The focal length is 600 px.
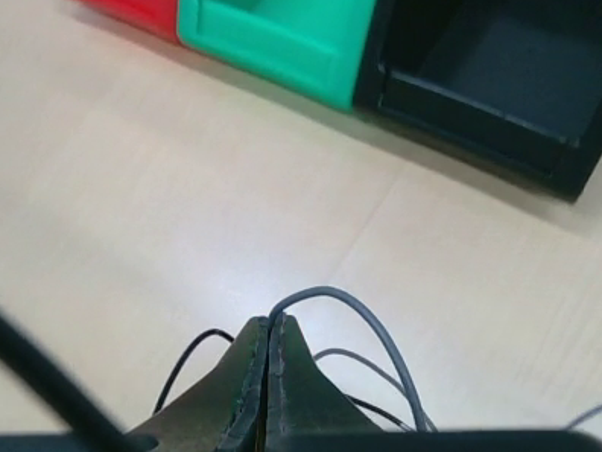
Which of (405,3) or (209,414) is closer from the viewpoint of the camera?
(209,414)

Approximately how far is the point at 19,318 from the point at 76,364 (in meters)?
0.05

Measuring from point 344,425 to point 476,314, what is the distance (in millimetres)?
220

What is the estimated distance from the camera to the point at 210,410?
3.38 inches

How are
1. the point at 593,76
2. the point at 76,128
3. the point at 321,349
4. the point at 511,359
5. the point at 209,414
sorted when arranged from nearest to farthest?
the point at 209,414 < the point at 511,359 < the point at 321,349 < the point at 593,76 < the point at 76,128

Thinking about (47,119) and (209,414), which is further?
(47,119)

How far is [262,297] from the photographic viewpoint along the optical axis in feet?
1.02

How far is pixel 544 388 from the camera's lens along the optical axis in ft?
0.87

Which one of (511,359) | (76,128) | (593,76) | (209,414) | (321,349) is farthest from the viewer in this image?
(76,128)

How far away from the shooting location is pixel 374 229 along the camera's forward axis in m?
0.31

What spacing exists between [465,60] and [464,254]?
0.381 ft

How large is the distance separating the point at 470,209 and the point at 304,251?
88mm

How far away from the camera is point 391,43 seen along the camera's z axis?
29.7 cm

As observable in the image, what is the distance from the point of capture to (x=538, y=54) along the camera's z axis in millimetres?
334

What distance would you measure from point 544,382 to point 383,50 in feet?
0.56

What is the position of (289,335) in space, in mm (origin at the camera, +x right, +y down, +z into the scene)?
(-2, 23, 127)

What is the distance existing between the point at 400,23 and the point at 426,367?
0.545 feet

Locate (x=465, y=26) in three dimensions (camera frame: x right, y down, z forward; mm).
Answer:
(95, -114, 350)

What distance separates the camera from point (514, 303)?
283 millimetres

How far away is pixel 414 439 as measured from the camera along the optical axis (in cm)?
3.3

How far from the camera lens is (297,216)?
0.33m

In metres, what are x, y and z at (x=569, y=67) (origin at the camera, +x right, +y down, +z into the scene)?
(0.145, -0.085, 0.327)

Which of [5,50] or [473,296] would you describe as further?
[5,50]
